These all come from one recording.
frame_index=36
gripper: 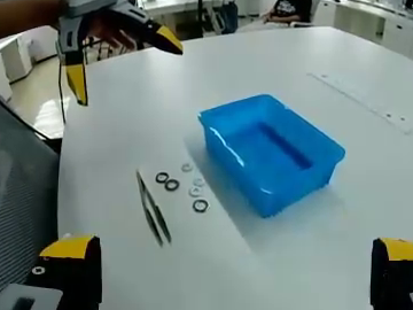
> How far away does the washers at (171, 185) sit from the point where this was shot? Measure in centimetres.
30.7
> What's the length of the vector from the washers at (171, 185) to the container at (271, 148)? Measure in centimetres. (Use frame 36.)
14.9
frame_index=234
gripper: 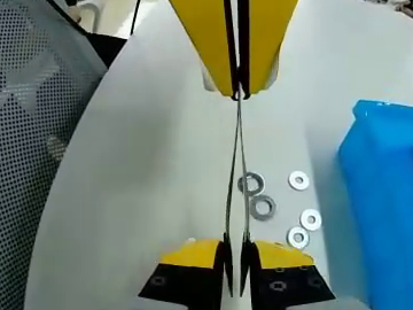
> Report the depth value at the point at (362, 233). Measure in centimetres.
13.9
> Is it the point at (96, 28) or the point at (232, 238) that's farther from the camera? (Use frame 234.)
point at (96, 28)
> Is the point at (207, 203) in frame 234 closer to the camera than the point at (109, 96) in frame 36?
yep
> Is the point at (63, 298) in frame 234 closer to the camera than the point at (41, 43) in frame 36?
yep
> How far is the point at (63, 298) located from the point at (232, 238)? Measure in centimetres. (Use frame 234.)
12.5
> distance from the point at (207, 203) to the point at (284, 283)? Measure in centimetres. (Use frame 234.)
9.7
